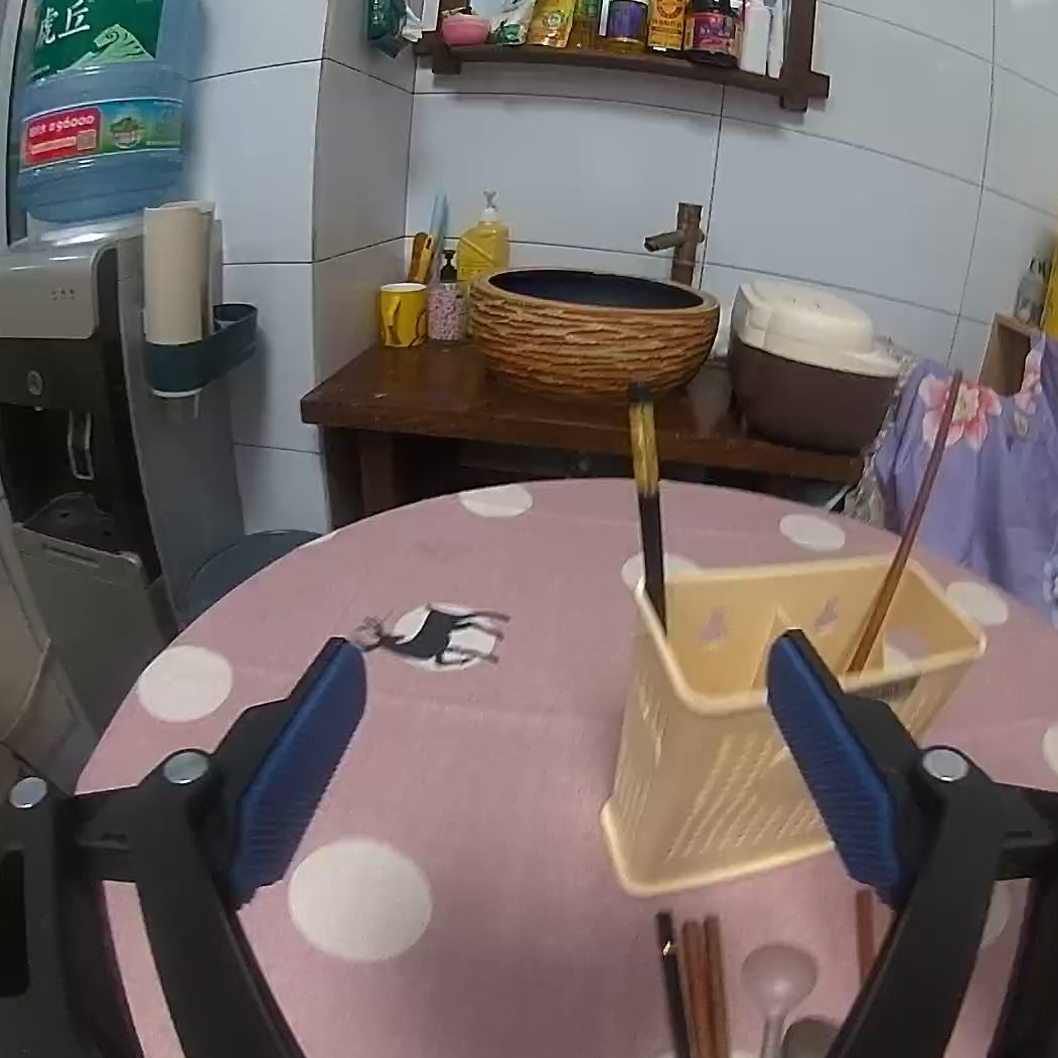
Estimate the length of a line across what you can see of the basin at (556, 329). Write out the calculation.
Physical size ≈ 34.5 cm
Edges: (469, 320), (710, 347)
Size in the image = √((710 − 469)² + (347 − 320)²) = 243 px
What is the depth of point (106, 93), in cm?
48.1
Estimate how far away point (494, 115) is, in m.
1.03
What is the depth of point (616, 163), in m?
1.06
